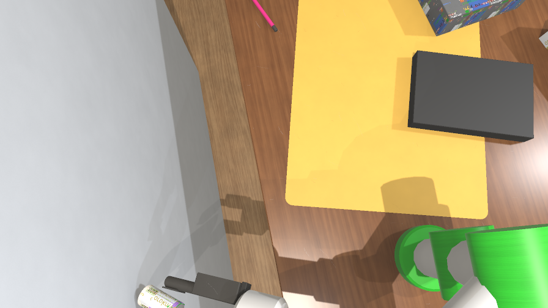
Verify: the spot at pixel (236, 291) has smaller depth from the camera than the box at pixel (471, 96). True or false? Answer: True
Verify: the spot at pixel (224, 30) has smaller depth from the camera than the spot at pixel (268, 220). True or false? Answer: False
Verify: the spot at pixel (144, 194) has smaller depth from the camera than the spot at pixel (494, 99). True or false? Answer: True
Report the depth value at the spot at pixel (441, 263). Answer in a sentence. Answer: It's 49.8cm away.
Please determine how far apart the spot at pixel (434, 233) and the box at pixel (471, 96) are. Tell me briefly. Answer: Estimated: 31.1cm.
